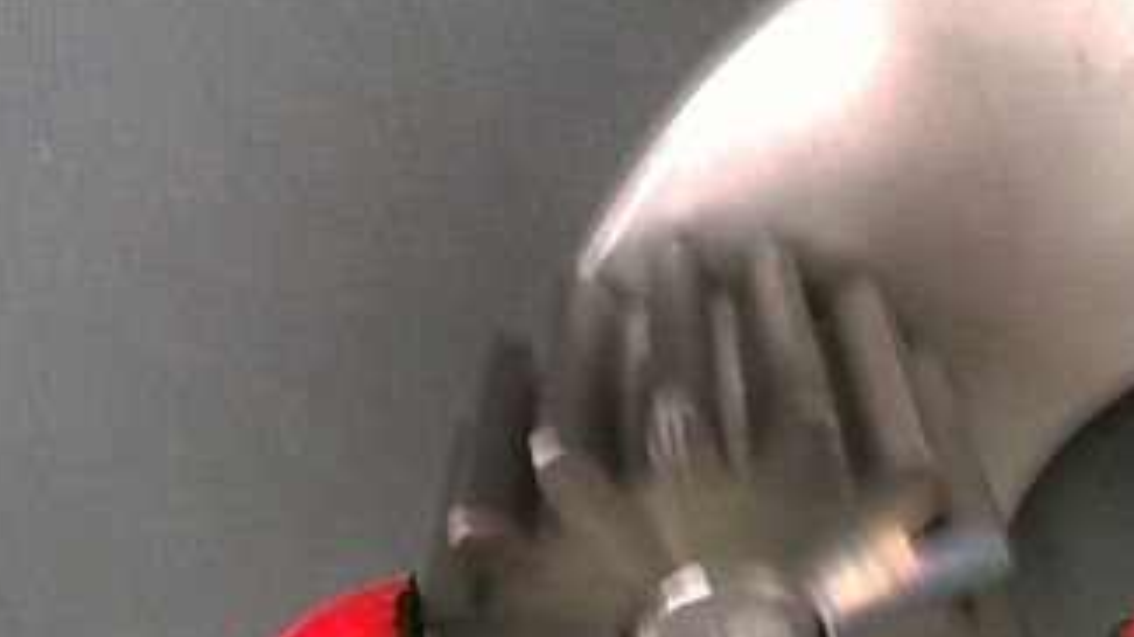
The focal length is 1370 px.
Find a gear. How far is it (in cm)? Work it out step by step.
Location: (722, 568)
Edges: (433, 625), (983, 473)
Apparent size = sqrt((983 - 433)^2 + (625 - 473)^2) = 571 px
True size ≈ 3.7 cm
Distance = focal length * true size / apparent size = 1370 * 3.7 / 571 = 8.9 cm
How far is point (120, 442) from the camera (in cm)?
13.1
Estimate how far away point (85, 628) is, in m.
0.14
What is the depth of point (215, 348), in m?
0.13
